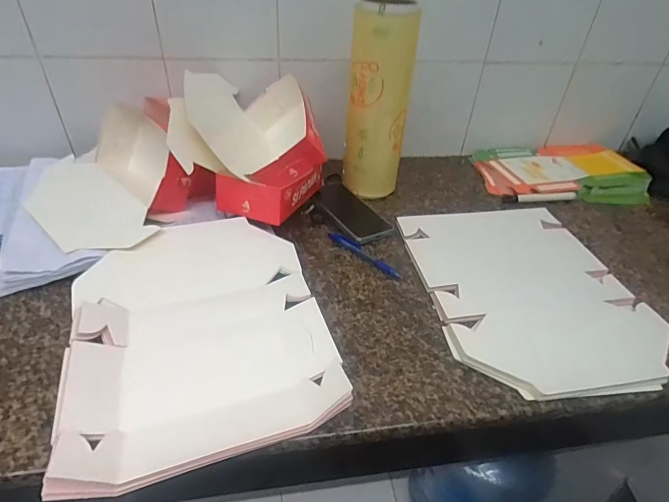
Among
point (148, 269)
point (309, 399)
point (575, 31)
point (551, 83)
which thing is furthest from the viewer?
point (551, 83)

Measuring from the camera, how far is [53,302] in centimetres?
53.7

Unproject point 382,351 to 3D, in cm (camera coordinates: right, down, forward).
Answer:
(5.8, 12.1, 50.7)

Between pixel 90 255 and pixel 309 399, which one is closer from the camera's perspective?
pixel 309 399

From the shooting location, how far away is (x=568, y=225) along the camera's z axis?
2.421ft

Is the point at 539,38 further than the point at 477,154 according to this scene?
No

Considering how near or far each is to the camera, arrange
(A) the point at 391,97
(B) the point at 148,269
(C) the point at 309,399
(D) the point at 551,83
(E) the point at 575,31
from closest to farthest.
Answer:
(C) the point at 309,399 < (B) the point at 148,269 < (A) the point at 391,97 < (E) the point at 575,31 < (D) the point at 551,83

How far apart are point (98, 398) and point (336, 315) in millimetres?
277

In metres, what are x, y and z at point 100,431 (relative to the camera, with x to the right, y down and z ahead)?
(-0.219, 0.170, 0.395)

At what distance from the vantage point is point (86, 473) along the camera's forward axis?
0.355 m

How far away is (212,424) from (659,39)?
109.6 cm

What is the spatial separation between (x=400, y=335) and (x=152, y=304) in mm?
318

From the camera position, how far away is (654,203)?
79.4cm

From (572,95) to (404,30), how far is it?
1.631ft

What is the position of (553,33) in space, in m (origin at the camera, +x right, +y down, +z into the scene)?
(0.420, -0.418, 0.808)

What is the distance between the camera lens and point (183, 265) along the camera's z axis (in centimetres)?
58.5

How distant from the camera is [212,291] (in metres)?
0.569

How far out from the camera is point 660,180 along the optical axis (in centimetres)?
80.0

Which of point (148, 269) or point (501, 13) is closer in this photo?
point (148, 269)

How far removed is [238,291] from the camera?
22.47 inches

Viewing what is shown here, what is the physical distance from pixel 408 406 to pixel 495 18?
0.714 m

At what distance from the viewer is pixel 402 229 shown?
0.680 m

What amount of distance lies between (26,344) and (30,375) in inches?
1.96
